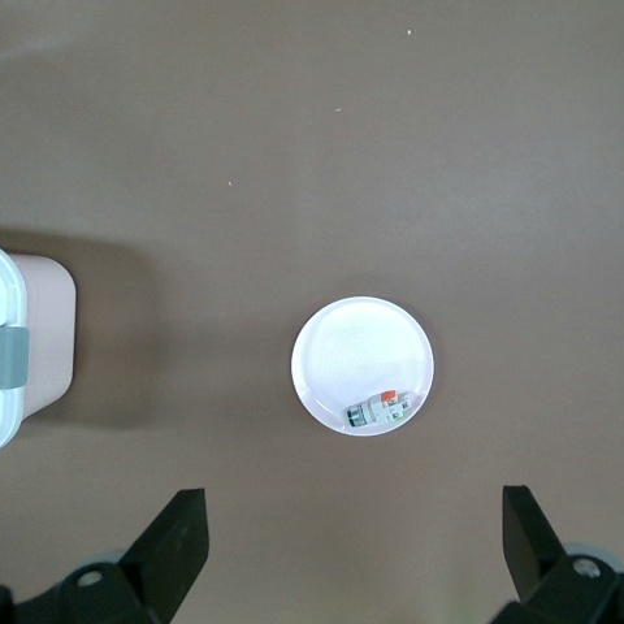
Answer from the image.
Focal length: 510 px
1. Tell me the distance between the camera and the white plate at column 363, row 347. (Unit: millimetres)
around 665mm
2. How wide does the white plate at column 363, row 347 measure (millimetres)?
around 185mm
